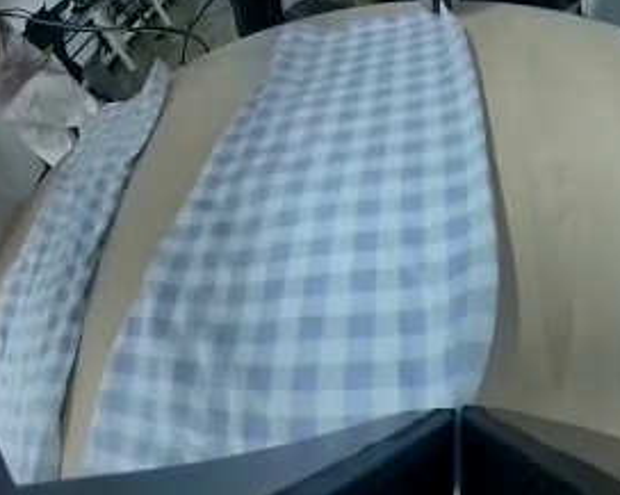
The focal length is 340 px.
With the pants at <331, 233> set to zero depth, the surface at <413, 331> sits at -46 mm.
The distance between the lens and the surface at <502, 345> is 112 mm.
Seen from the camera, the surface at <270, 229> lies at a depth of 201 mm.
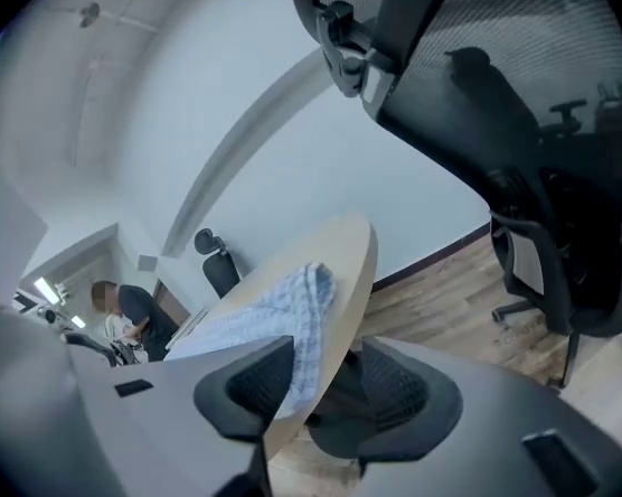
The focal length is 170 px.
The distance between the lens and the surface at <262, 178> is 1086 mm.
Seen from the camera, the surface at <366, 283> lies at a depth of 176 mm.
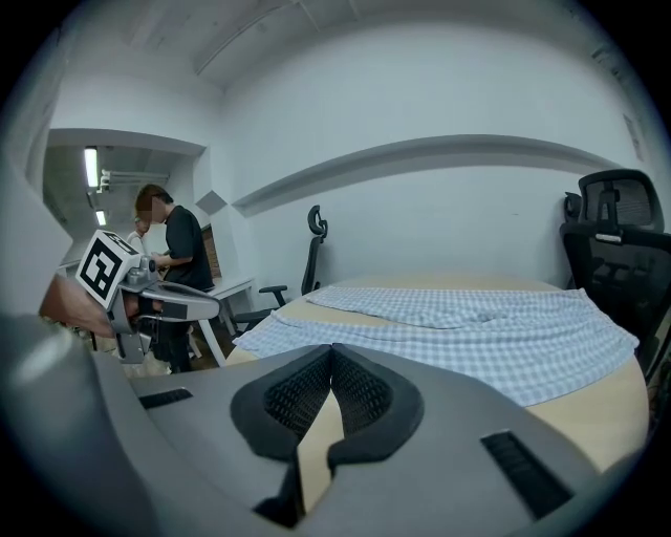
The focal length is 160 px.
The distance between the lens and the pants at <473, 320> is 285 mm.
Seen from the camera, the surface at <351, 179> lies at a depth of 1058 mm.
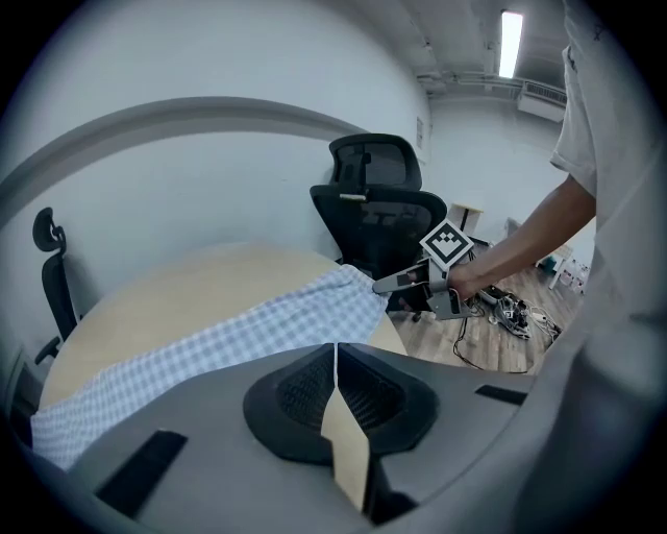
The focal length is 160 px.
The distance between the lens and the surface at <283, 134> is 898 mm.
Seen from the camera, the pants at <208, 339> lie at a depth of 210 mm.
